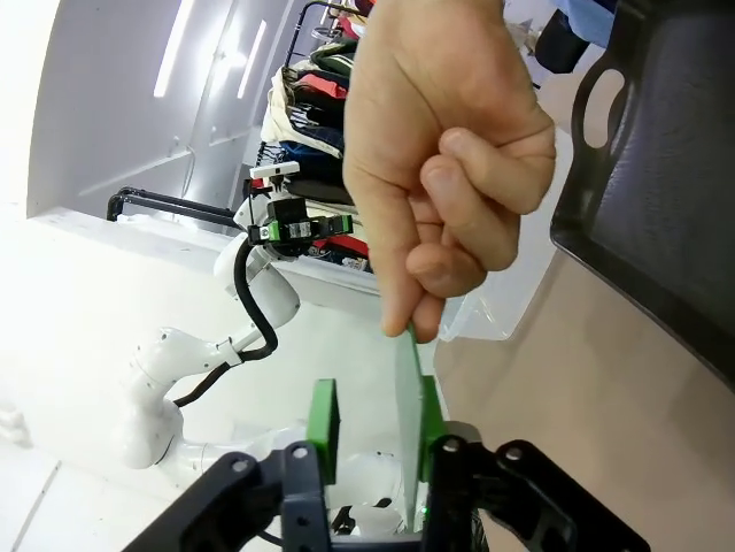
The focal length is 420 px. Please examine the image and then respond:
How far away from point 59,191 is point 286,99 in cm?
139.2

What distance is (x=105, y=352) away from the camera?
1874 mm

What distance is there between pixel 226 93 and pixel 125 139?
2.160 m

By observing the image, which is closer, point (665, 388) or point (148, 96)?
point (665, 388)

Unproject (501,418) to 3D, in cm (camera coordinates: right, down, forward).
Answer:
(18.1, 17.9, 52.7)

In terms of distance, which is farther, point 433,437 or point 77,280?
point 77,280

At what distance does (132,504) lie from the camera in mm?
2345

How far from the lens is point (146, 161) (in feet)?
9.364

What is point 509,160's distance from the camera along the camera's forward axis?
0.154m

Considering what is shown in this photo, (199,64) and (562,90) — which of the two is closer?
(562,90)

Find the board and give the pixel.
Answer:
(408,397)

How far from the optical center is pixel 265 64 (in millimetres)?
5270

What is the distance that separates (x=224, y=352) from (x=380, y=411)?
4.531 feet

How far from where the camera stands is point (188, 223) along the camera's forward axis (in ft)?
6.884

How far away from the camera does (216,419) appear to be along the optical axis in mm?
2017

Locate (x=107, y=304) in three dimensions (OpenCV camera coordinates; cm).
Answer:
(-128.2, 8.6, 176.2)

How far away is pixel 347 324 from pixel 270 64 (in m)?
5.183

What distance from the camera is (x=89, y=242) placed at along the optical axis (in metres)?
1.633
